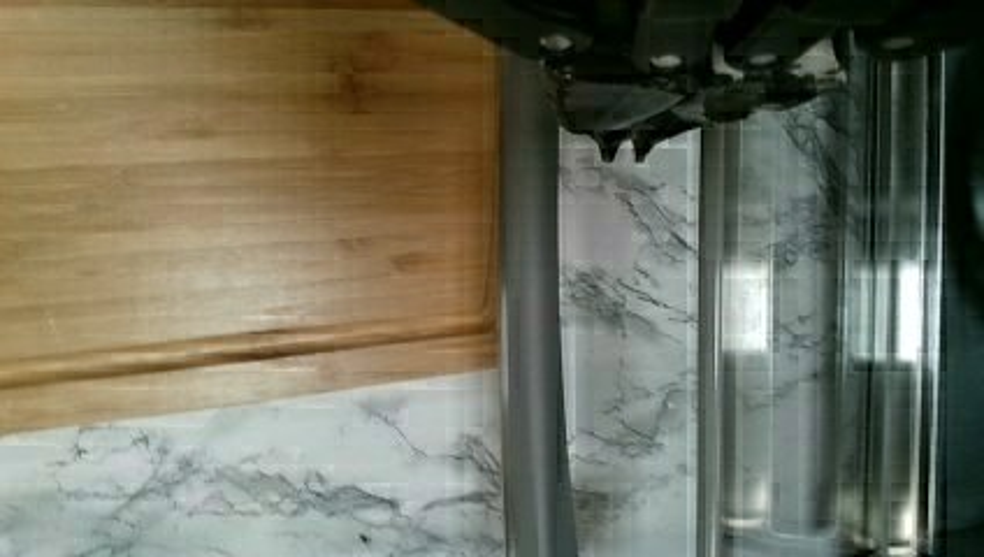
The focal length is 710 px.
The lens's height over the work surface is 11.0 inches.
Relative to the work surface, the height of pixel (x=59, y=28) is 0.8 inches.
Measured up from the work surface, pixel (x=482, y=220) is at 0.7 inches.
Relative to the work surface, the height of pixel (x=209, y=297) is 0.7 inches.
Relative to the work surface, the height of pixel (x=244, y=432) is 0.0 inches.
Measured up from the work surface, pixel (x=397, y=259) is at 0.7 inches.
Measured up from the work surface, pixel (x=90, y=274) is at 0.7 inches.
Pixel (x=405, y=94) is 0.7 inches above the work surface.
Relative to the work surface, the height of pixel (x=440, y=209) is 0.7 inches.
